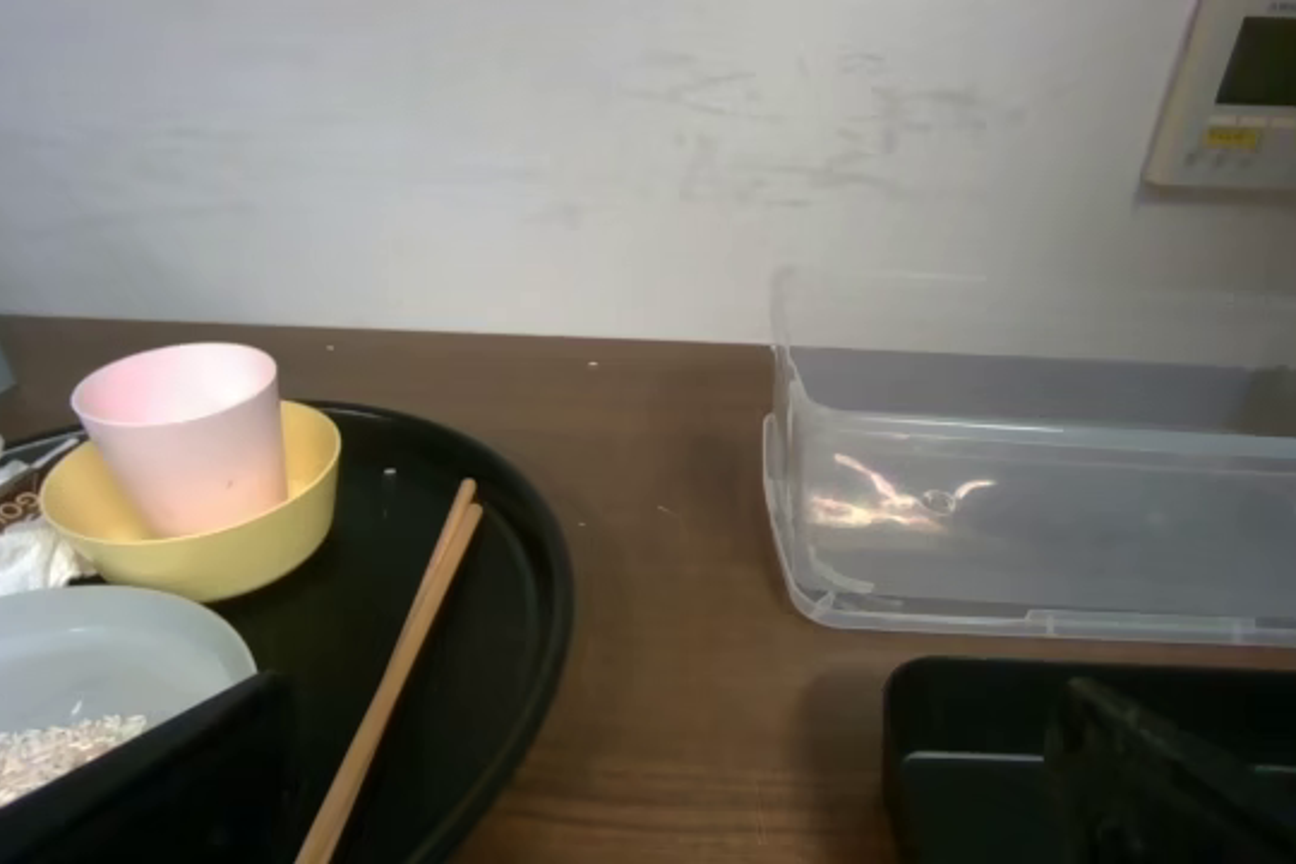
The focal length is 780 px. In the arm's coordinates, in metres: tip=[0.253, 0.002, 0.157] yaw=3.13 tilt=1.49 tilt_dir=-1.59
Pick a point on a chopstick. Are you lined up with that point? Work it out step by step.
Chopstick: at (346, 790)
Where the gripper would land if lowered vertically: below the image
Error right in the image: about -0.100 m
Error up in the image: about 0.094 m
Image right, in the arm's axes = (cos(yaw), sin(yaw)) = (cos(3.13), sin(3.13)) = (-1.000, 0.012)
Image up, in the arm's axes = (-sin(yaw), cos(yaw)) = (-0.012, -1.000)
Move = error right * image right + error up * image up = -0.100 * (-1.000, 0.012) + 0.094 * (-0.012, -1.000) = (0.099, -0.095) m
Goal = tip + move = (0.253, 0.002) + (0.099, -0.095) = (0.352, -0.093) m
Length of the move = sqrt(0.099^2 + (-0.095)^2) = 0.137 m
Lined up (within 0.02 m)? 0.137 >= 0.02, so no
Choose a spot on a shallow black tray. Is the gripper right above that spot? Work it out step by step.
Shallow black tray: at (320, 622)
Where the gripper would land if lowered vertically: below the image
Error right in the image: about -0.147 m
Error up in the image: about 0.184 m
Image right, in the arm's axes = (cos(yaw), sin(yaw)) = (cos(3.13), sin(3.13)) = (-1.000, 0.012)
Image up, in the arm's axes = (-sin(yaw), cos(yaw)) = (-0.012, -1.000)
Move = error right * image right + error up * image up = -0.147 * (-1.000, 0.012) + 0.184 * (-0.012, -1.000) = (0.145, -0.186) m
Goal = tip + move = (0.253, 0.002) + (0.145, -0.186) = (0.398, -0.184) m
Length of the move = sqrt(0.145^2 + (-0.186)^2) = 0.236 m
Lined up (within 0.02 m)? 0.236 >= 0.02, so no
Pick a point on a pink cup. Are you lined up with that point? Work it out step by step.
Pink cup: at (224, 478)
Where the gripper would land if lowered vertically: below the image
Error right in the image: about -0.188 m
Error up in the image: about 0.211 m
Image right, in the arm's axes = (cos(yaw), sin(yaw)) = (cos(3.13), sin(3.13)) = (-1.000, 0.012)
Image up, in the arm's axes = (-sin(yaw), cos(yaw)) = (-0.012, -1.000)
Move = error right * image right + error up * image up = -0.188 * (-1.000, 0.012) + 0.211 * (-0.012, -1.000) = (0.185, -0.213) m
Goal = tip + move = (0.253, 0.002) + (0.185, -0.213) = (0.438, -0.211) m
Length of the move = sqrt(0.185^2 + (-0.213)^2) = 0.282 m
Lined up (within 0.02 m)? 0.282 >= 0.02, so no
